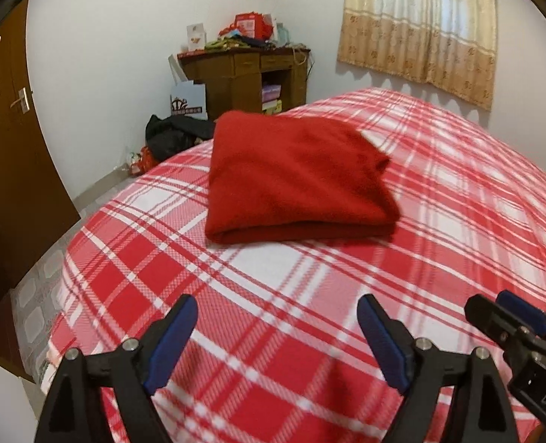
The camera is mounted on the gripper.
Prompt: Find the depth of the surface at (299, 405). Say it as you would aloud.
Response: Ten centimetres

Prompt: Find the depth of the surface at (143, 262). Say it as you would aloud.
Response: Seventeen centimetres

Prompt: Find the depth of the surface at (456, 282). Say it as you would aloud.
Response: Sixteen centimetres

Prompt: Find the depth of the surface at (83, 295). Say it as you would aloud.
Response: Fourteen centimetres

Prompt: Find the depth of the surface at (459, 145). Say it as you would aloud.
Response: Forty-six centimetres

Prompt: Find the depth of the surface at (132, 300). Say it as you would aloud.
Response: Fifteen centimetres

